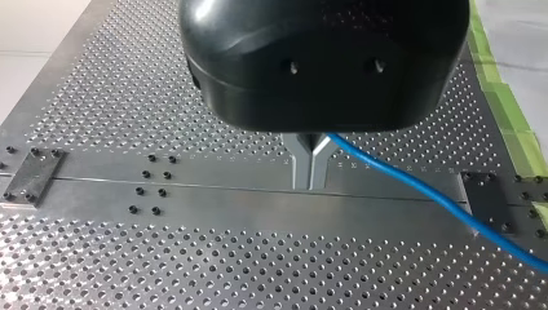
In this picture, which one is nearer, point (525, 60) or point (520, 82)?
point (520, 82)

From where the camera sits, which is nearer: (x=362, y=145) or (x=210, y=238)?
(x=210, y=238)

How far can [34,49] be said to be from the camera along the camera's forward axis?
0.799 m

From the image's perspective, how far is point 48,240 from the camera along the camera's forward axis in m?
0.490

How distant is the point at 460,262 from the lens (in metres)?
0.479

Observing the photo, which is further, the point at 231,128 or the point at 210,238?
the point at 231,128

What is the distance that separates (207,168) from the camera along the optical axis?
568 mm

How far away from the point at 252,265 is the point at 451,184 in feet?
0.994

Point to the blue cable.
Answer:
[419, 187]

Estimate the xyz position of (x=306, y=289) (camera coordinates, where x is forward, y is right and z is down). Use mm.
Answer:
(455, 33, 142)

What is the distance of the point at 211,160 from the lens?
57.7cm

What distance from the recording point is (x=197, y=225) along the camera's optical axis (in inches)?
19.97

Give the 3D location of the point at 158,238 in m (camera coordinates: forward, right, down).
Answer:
(0.495, -0.151, 0.089)

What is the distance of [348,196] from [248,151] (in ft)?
0.533

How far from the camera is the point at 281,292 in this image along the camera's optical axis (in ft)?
1.484

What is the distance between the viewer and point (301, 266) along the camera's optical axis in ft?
1.552

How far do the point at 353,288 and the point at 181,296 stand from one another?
0.197 metres

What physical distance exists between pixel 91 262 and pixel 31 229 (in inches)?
3.95
